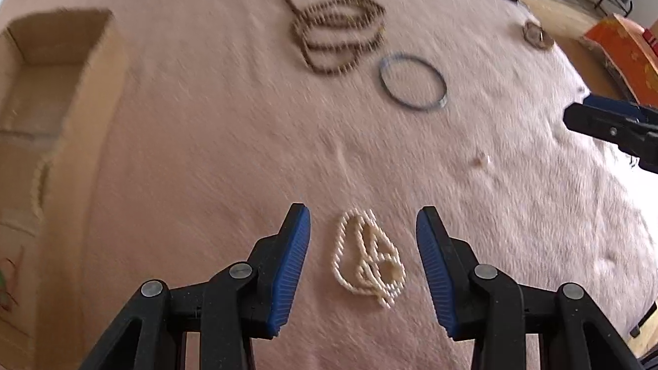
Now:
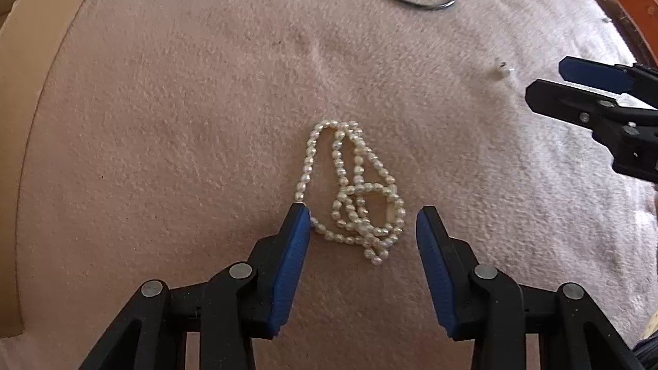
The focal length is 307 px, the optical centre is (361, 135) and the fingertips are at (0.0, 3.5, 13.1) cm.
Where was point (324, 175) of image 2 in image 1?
[350, 249]
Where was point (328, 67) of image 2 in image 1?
[350, 167]
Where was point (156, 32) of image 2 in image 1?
[207, 125]
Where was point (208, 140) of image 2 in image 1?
[264, 222]
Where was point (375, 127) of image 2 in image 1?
[384, 213]
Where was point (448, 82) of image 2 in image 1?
[438, 173]
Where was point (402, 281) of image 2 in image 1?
[403, 320]
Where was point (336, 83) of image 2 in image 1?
[357, 180]
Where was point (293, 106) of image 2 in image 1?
[326, 199]
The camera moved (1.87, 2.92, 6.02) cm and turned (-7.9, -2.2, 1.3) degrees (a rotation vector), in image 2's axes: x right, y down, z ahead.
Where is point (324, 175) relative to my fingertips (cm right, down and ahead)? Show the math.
Same point in image 1: (350, 249)
Lens distortion: small
Corrected for the turn = (350, 249) rotated by (7.9, 2.2, -1.3) degrees = (364, 203)
Shift in x = 364 - 324 = 40 px
Pixels from centre = 364 - 361 = 3 px
Depth = (focal length * move right - pixels from centre * move ahead) / shift = (307 * 1.87 - 3 * 6.02) / 40 = (574.09 - 18.06) / 40 = 556.03 / 40 = 13.9 cm
Right of the camera = (x - centre x) * depth / focal length = (324 - 361) * 13.9 / 307 = -1.7 cm
Down from the camera = (y - centre y) * depth / focal length = (175 - 135) * 13.9 / 307 = 1.8 cm
Offset = (right, down, depth) - fingertips = (-1.7, 1.8, 13.9) - (0.0, 3.5, 13.1) = (-1.7, -1.7, 0.8) cm
Between the fingers? maybe
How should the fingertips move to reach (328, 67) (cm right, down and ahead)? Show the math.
Same point in image 1: (350, 167)
Lens distortion: small
Corrected for the turn = (350, 167) rotated by (7.9, 2.2, -1.3) degrees = (362, 125)
Shift in y = 125 - 67 = 58 px
Pixels from centre = 125 - 135 = -10 px
Depth = (focal length * move down - pixels from centre * move ahead) / shift = (307 * 2.92 - (-10) * 6.02) / 58 = (896.44 - (-60.2)) / 58 = 956.64 / 58 = 16.5 cm
Right of the camera = (x - centre x) * depth / focal length = (328 - 361) * 16.5 / 307 = -1.8 cm
Down from the camera = (y - centre y) * depth / focal length = (67 - 135) * 16.5 / 307 = -3.7 cm
Offset = (right, down, depth) - fingertips = (-1.8, -3.7, 16.5) - (0.0, 3.5, 13.1) = (-1.8, -7.2, 3.4) cm
Between the fingers? no
